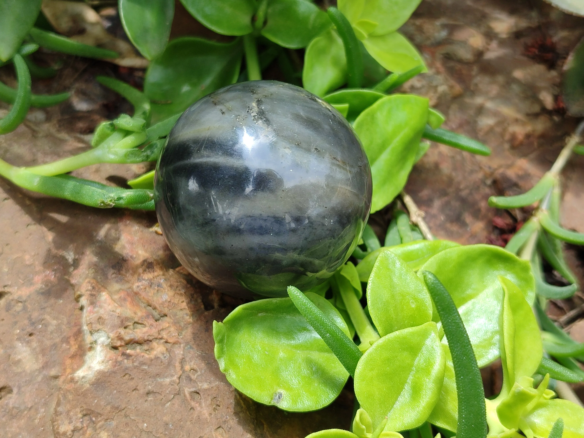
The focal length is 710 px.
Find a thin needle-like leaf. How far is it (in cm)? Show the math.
Position in the image: (327, 330)
Opposite edges: (288, 286), (356, 367)
Apparent span = sqrt((356 - 288)^2 + (367 - 286)^2) = 106 px
Real span: about 2.6 cm
Distance from the camera = focal length * real span / apparent span = 710 * 2.6 / 106 = 17.4 cm
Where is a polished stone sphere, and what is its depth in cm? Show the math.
Position in the image: (263, 189)
Opposite edges: (168, 242), (356, 137)
Apparent span = sqrt((356 - 168)^2 + (242 - 137)^2) = 215 px
Real span: about 5.3 cm
Distance from the camera = focal length * real span / apparent span = 710 * 5.3 / 215 = 17.5 cm
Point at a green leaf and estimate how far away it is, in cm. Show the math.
Position in the image: (280, 354)
Opposite edges: (214, 322), (342, 387)
Apparent span = sqrt((342 - 214)^2 + (387 - 322)^2) = 144 px
Real span: about 3.8 cm
Distance from the camera = focal length * real span / apparent span = 710 * 3.8 / 144 = 18.7 cm
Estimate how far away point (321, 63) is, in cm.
23.0
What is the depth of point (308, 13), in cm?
22.4
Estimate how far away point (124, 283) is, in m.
0.198
